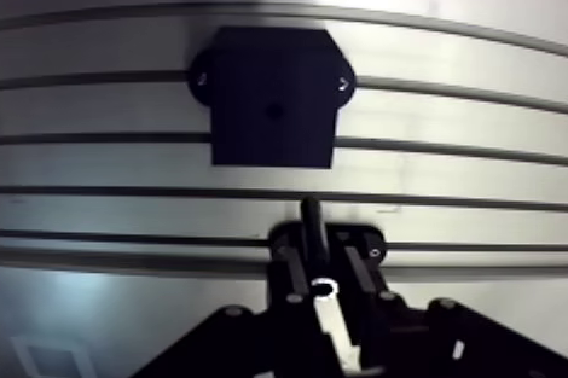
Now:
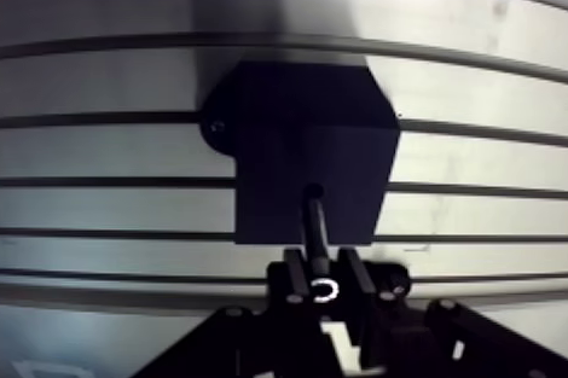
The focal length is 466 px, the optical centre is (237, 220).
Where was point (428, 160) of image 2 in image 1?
[388, 116]
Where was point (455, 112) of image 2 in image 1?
[409, 71]
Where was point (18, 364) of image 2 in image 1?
[15, 338]
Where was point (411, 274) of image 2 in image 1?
[387, 239]
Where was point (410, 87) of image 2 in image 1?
[365, 47]
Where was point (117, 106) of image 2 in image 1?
[121, 66]
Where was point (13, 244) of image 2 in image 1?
[22, 204]
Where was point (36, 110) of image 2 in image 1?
[54, 70]
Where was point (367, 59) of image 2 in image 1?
[327, 23]
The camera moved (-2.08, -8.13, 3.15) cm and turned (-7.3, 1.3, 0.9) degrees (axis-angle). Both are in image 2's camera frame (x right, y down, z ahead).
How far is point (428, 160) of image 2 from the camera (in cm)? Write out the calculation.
Match in image 1: (388, 116)
Lens distortion: too large to triangulate
Depth by eye ≈ 29.0 cm
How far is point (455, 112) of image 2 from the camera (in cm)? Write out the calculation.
Match in image 1: (409, 71)
Lens distortion: too large to triangulate
Depth by eye ≈ 26.5 cm
